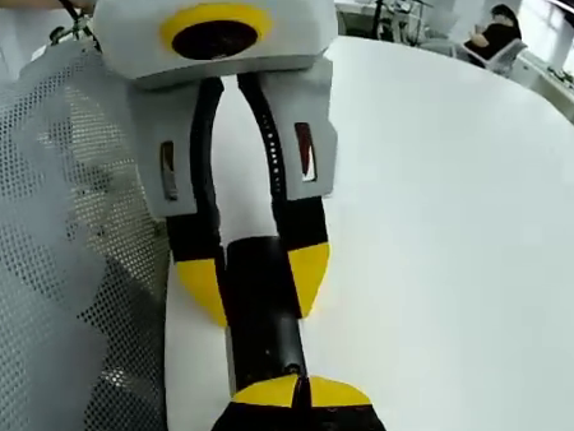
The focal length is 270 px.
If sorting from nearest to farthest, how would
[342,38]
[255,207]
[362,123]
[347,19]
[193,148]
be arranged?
[193,148]
[255,207]
[362,123]
[342,38]
[347,19]

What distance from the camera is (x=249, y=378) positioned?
0.441 feet

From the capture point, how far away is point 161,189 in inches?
4.97

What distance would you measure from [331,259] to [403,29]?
6.890 ft

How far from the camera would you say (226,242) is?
0.197 m

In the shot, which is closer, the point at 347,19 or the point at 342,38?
the point at 342,38

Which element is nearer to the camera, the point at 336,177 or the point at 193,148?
the point at 193,148

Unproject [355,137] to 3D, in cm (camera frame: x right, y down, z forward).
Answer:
(7.3, -8.6, 27.8)

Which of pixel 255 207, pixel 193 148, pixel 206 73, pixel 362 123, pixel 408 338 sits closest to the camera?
pixel 206 73

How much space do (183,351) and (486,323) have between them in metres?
0.221

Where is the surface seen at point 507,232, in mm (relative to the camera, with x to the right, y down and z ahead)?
(220, 11, 203)

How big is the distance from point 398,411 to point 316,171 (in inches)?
5.92

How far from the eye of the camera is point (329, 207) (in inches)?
8.55

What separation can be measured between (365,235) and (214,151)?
0.168 metres

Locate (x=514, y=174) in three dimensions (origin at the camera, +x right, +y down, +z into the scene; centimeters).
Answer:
(30.3, -6.6, 26.3)

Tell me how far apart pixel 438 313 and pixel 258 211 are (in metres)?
0.158

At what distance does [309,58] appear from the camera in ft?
0.329

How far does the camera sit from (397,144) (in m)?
0.274

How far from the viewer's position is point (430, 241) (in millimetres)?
197

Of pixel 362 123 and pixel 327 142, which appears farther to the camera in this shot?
pixel 362 123

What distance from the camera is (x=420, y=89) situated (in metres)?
0.381

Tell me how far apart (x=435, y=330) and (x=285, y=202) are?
0.135 metres

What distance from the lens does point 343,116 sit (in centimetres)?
30.4
